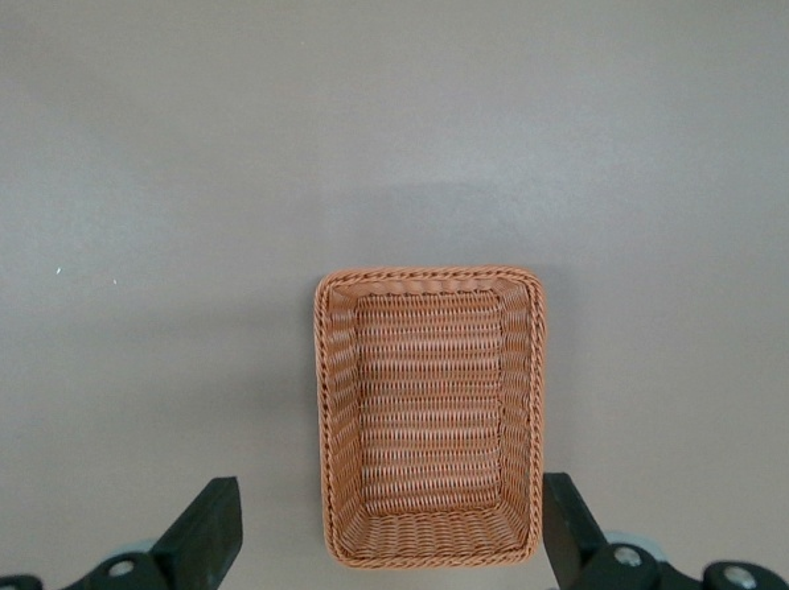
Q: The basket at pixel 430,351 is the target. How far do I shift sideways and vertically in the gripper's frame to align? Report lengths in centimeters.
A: Right 2.0 centimeters and down 5.4 centimeters.
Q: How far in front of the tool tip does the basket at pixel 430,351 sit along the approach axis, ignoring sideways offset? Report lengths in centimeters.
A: Approximately 43.2 centimeters.
